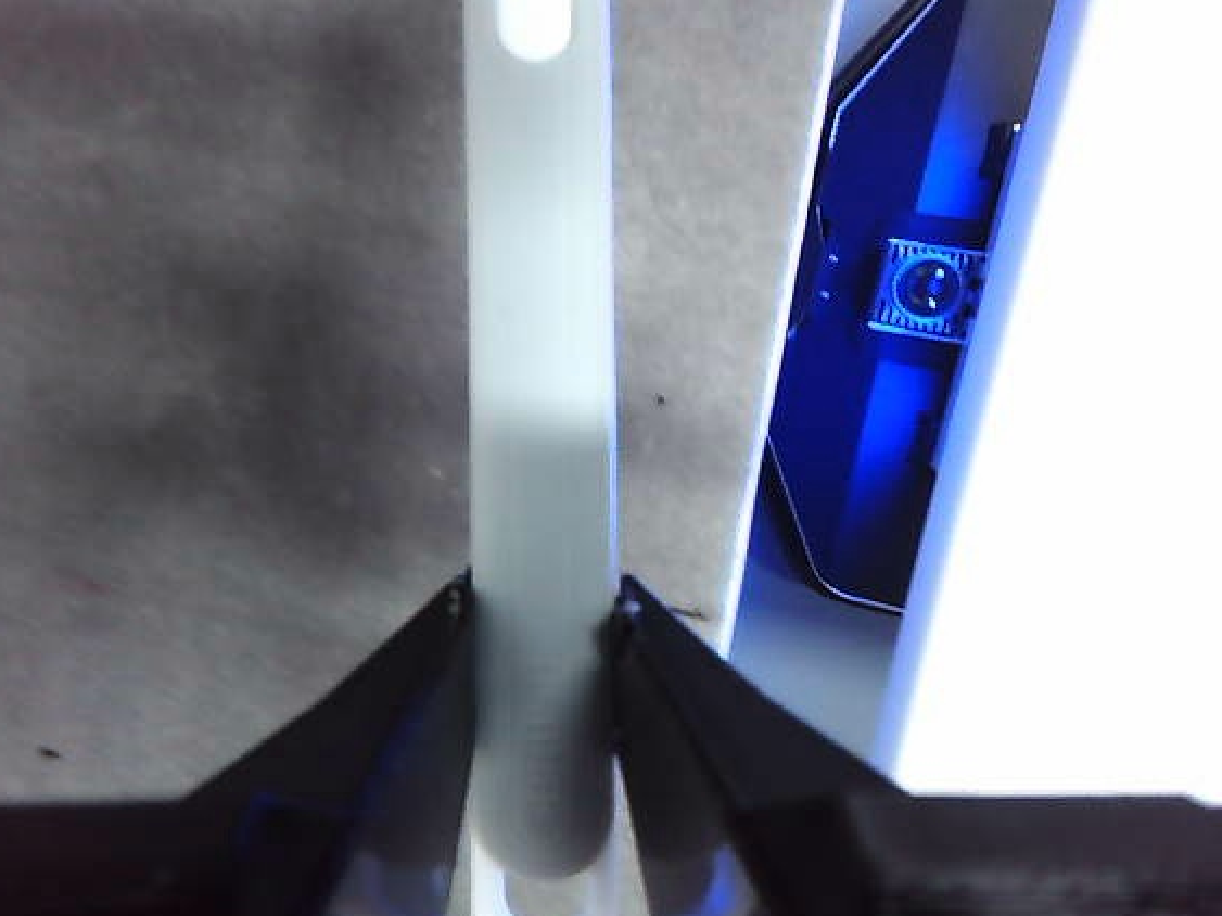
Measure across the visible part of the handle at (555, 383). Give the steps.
Actual span ~ 1.8 cm
Endpoints: (470, 384), (617, 383)
Apparent span = sqrt((617 - 470)**2 + (384 - 383)**2) = 147 px
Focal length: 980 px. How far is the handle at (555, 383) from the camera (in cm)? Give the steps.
Distance = focal length * actual span / apparent span = 980 * 1.8 / 147 = 12.0 cm
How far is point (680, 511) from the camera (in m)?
0.217
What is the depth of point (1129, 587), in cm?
20.5
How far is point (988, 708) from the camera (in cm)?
21.1
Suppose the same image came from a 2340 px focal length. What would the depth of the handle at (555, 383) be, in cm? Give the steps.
Distance = focal length * actual span / apparent span = 2340 * 1.8 / 147 = 28.7 cm
